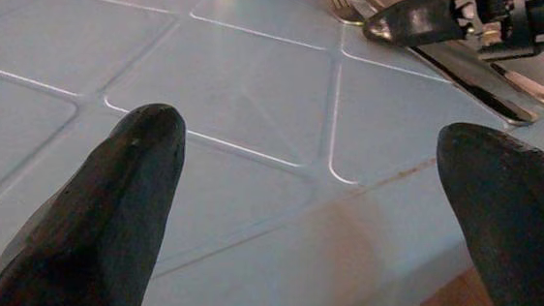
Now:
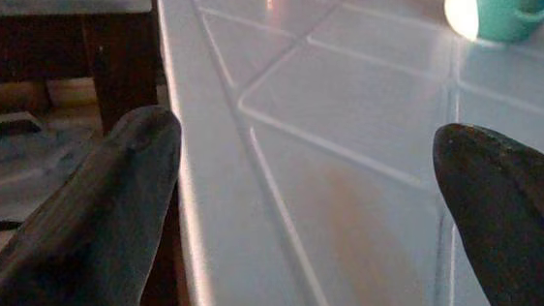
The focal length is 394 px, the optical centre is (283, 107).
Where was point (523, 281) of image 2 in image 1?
on the gripper
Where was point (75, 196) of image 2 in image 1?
on the gripper
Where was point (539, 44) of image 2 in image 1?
out of view
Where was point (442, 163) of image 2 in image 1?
on the gripper
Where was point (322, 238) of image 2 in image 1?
out of view
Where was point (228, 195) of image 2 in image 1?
out of view
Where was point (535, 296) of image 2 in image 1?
on the gripper
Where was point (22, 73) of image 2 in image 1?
out of view
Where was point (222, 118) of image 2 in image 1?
out of view
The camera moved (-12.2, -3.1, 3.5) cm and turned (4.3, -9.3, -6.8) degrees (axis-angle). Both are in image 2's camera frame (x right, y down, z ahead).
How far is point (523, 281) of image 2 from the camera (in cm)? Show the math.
In image 1: it moves with the camera, so can't triangulate
Depth ≈ 6.7 cm
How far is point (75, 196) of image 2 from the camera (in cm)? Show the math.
In image 1: it moves with the camera, so can't triangulate
Depth ≈ 6.3 cm
